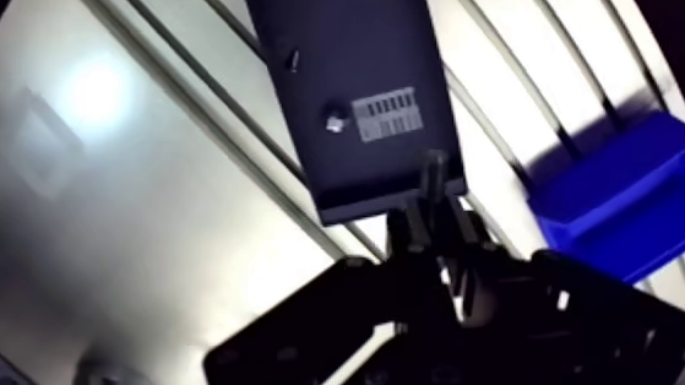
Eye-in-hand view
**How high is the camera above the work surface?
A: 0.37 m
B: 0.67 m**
A

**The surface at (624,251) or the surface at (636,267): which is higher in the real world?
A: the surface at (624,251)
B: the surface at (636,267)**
B

